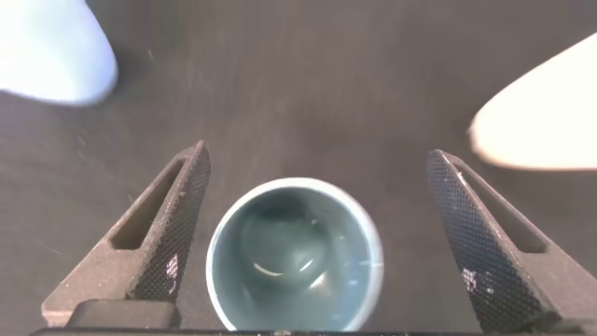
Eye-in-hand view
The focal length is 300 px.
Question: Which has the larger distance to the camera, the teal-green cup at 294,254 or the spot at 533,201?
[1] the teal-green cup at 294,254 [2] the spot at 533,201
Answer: 2

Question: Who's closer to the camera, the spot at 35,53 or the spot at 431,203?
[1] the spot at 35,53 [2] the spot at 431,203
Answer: 1

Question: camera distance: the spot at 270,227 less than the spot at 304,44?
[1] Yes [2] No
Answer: 1

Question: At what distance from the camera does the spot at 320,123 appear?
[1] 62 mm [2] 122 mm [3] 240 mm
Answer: 3

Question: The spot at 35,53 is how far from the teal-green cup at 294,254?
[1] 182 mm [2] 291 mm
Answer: 1

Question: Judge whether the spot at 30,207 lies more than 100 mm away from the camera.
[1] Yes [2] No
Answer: 1

